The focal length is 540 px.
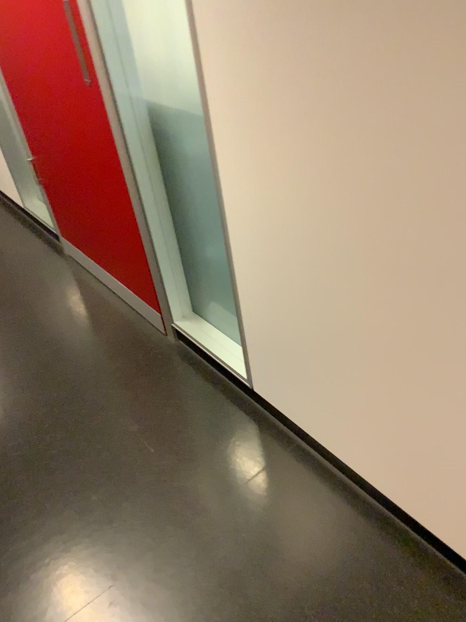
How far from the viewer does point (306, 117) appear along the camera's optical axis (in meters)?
0.93

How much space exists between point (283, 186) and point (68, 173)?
1.40 m

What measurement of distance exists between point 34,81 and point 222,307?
111 cm

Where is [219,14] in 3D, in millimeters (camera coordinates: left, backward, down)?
(25, -994, -546)

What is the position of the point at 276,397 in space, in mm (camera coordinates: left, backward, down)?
(-123, -1568, 247)

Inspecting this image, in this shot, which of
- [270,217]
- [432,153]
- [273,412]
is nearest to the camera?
[432,153]

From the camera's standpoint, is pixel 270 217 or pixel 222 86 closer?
pixel 222 86

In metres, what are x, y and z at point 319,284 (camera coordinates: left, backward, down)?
(-0.18, -1.12, -0.06)

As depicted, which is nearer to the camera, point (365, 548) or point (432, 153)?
point (432, 153)

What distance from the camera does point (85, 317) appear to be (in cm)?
225

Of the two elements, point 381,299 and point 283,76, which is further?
point 381,299

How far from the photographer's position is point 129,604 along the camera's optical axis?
1277 mm

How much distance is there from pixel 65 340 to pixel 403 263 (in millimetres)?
1571

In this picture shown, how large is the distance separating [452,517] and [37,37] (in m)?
1.85

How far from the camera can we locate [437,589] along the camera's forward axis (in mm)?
1214

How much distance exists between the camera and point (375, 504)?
4.49 ft

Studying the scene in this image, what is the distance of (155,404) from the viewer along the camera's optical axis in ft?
5.88

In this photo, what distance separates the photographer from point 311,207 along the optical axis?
1028 millimetres

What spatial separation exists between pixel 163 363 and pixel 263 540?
2.55ft

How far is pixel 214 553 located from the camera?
1.35 meters

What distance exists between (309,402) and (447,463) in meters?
0.42

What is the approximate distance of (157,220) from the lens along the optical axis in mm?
1745

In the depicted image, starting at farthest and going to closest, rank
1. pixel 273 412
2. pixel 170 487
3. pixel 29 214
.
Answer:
pixel 29 214
pixel 273 412
pixel 170 487
